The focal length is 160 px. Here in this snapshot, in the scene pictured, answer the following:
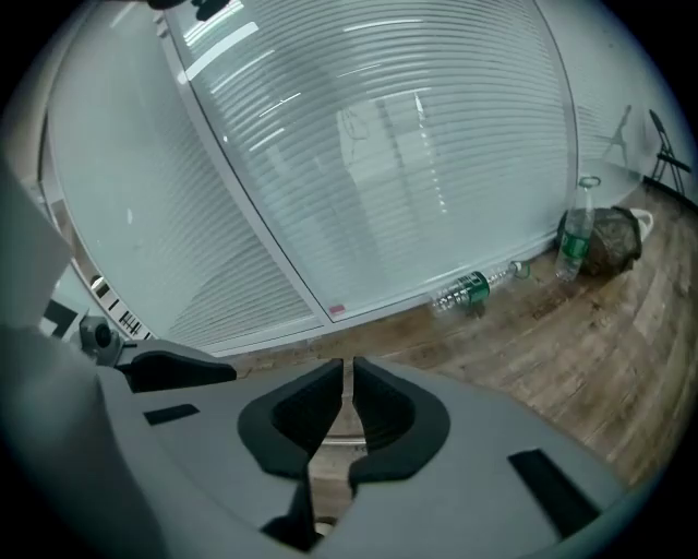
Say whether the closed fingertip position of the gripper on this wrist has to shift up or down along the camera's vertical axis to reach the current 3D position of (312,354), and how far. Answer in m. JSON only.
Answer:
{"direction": "down", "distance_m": 0.205}

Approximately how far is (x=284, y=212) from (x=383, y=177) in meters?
0.238

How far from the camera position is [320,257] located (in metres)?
0.426

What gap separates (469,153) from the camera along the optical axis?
277 mm

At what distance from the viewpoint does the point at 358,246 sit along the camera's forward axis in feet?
1.355

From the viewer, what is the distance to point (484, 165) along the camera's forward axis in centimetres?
28.8

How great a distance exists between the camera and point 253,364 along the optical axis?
0.558 meters

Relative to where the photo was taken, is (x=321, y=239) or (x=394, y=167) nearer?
(x=394, y=167)

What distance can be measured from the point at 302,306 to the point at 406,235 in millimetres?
379

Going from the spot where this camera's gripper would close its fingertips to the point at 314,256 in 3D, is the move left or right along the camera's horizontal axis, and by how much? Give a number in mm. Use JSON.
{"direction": "left", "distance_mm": 82}

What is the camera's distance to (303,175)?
31.4 cm

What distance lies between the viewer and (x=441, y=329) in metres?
0.407

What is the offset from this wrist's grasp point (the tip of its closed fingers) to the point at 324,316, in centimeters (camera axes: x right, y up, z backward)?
(-7.0, -7.4, -40.9)

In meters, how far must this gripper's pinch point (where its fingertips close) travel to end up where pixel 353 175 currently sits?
0.344

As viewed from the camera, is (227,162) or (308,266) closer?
(227,162)

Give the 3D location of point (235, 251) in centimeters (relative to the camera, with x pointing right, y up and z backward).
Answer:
(-31.4, 6.8, -40.1)

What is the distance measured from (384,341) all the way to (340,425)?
0.249 metres

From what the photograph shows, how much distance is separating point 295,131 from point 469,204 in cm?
43.8

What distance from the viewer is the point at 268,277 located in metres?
0.456

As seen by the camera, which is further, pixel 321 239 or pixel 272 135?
pixel 321 239

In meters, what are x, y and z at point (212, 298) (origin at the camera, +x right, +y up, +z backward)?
(-0.490, -0.080, -0.491)

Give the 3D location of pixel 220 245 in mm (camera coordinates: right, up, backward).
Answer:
(-354, 87, -386)

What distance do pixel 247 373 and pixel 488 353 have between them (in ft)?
2.585

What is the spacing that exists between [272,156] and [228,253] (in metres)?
0.285

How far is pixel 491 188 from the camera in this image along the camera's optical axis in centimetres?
31.6
